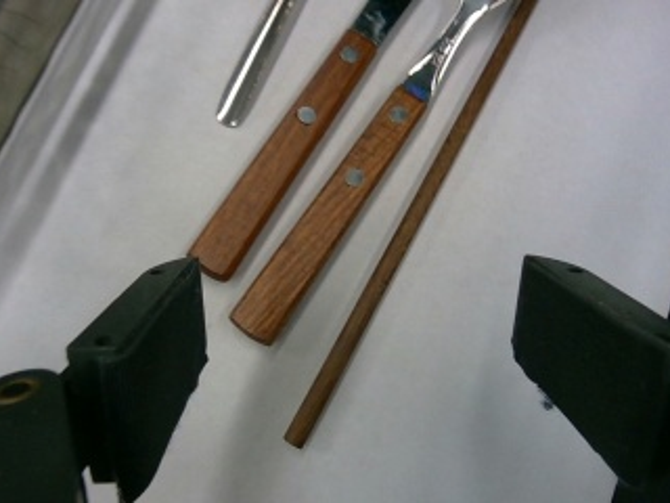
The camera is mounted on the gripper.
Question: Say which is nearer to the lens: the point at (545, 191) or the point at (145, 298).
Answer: The point at (145, 298).

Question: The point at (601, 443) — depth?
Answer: 3.1 in.

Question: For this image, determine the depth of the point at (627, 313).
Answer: 2.9 in.

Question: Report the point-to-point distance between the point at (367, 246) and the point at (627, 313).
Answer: 3.6 in.

